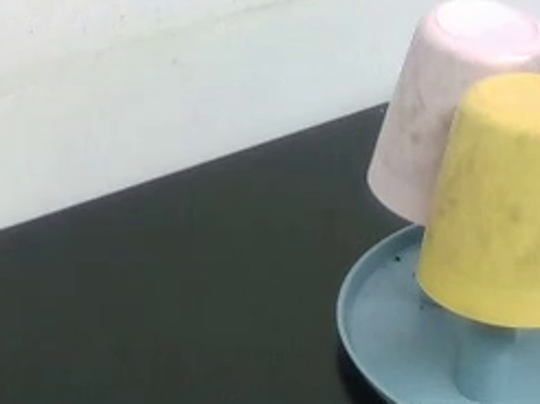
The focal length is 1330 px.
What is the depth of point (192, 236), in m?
0.746
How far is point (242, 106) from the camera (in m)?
0.817
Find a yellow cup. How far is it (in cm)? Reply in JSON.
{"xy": [514, 233], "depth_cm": 53.1}
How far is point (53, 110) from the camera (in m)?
0.735
